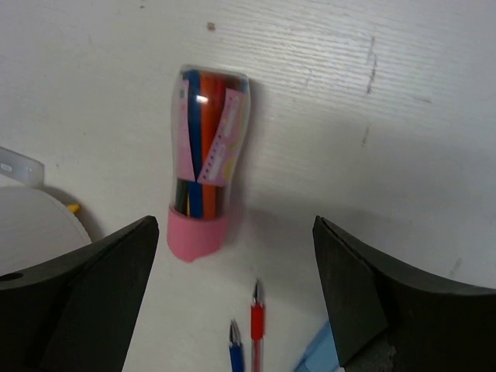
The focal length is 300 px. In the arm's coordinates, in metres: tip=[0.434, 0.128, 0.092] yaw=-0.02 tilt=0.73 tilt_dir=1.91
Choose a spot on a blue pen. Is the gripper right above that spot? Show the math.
Blue pen: at (235, 339)
Spot straight below the gripper: (271, 191)
Error right in the picture ~ -0.028 m
Error up in the picture ~ -0.133 m
Picture right, in the arm's axes = (cos(yaw), sin(yaw)) = (cos(-0.02), sin(-0.02)) = (1.000, -0.020)
Picture up, in the arm's axes = (-sin(yaw), cos(yaw)) = (0.020, 1.000)
Move = error right * picture right + error up * picture up = -0.028 * (1.000, -0.020) + (-0.133) * (0.020, 1.000) = (-0.031, -0.132) m
New position = tip + move = (0.434, 0.128) + (-0.031, -0.132) = (0.403, -0.004) m
Length of the move = sqrt((-0.031)**2 + (-0.132)**2) = 0.136 m
Lined up (within 0.02 m)? 0.136 >= 0.02, so no
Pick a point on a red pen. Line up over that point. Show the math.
Red pen: at (257, 306)
Spot straight below the gripper: (271, 191)
Error right in the picture ~ -0.008 m
Error up in the picture ~ -0.095 m
Picture right, in the arm's axes = (cos(yaw), sin(yaw)) = (cos(-0.02), sin(-0.02)) = (1.000, -0.020)
Picture up, in the arm's axes = (-sin(yaw), cos(yaw)) = (0.020, 1.000)
Move = error right * picture right + error up * picture up = -0.008 * (1.000, -0.020) + (-0.095) * (0.020, 1.000) = (-0.010, -0.095) m
New position = tip + move = (0.434, 0.128) + (-0.010, -0.095) = (0.424, 0.033) m
Length of the move = sqrt((-0.010)**2 + (-0.095)**2) = 0.096 m
Lined up already (within 0.02 m)? 0.096 >= 0.02, so no
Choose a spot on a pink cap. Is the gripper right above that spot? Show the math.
Pink cap: at (194, 238)
Spot straight below the gripper: (271, 191)
Error right in the picture ~ -0.043 m
Error up in the picture ~ -0.027 m
Picture right, in the arm's axes = (cos(yaw), sin(yaw)) = (cos(-0.02), sin(-0.02)) = (1.000, -0.020)
Picture up, in the arm's axes = (-sin(yaw), cos(yaw)) = (0.020, 1.000)
Move = error right * picture right + error up * picture up = -0.043 * (1.000, -0.020) + (-0.027) * (0.020, 1.000) = (-0.044, -0.026) m
New position = tip + move = (0.434, 0.128) + (-0.044, -0.026) = (0.390, 0.102) m
Length of the move = sqrt((-0.044)**2 + (-0.026)**2) = 0.051 m
Lined up (within 0.02 m)? 0.051 >= 0.02, so no
